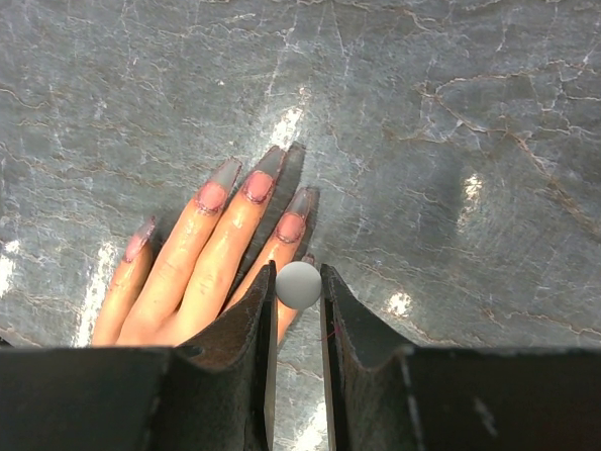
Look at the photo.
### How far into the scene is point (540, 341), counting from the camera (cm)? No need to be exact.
16 cm

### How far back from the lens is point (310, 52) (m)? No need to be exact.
0.16 m

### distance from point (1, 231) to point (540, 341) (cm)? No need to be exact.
29 cm

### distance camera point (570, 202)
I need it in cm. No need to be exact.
14 cm

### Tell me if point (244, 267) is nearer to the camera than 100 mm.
no

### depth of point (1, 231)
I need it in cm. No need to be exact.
24 cm

